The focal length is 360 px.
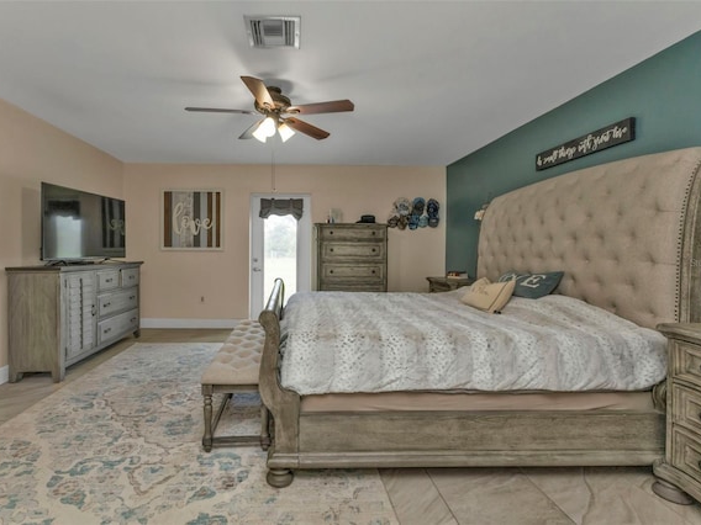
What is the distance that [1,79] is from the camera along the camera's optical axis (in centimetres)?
262

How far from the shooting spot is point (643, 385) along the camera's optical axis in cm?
187

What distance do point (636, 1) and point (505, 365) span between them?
193 cm

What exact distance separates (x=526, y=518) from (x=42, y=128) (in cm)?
494

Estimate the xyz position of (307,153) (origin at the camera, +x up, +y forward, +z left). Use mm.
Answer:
(1430, 4703, 562)

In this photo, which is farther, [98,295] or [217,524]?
[98,295]

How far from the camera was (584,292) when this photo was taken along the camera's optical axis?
8.20 ft

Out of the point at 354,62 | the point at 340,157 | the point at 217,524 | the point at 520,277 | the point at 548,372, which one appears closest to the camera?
the point at 217,524

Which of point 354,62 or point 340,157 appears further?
point 340,157

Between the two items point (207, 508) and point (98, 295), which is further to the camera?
point (98, 295)

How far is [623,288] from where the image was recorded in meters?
2.22

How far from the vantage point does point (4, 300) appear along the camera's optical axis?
3.03 meters

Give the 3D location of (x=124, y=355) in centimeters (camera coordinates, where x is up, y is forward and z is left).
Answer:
(-102, 387, 248)

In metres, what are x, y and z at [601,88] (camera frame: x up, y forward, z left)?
(1.26, 2.66, -1.81)

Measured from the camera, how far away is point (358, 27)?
6.69ft

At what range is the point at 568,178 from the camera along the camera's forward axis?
2778 millimetres

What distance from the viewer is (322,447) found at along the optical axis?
1774 millimetres

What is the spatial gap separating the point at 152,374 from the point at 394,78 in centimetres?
330

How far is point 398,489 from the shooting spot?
1.79 m

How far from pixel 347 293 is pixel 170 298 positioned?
3198mm

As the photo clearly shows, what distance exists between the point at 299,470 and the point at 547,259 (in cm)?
234

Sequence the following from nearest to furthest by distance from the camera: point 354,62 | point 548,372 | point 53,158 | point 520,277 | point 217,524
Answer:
point 217,524, point 548,372, point 354,62, point 520,277, point 53,158

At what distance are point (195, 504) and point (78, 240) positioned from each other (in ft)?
10.5
